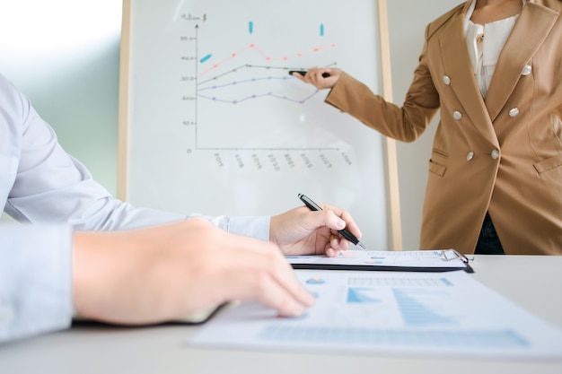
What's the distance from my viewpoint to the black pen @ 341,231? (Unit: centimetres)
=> about 85.4 centimetres
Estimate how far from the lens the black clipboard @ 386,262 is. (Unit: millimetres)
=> about 772 millimetres
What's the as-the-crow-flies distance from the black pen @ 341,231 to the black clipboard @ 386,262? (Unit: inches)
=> about 4.1 inches
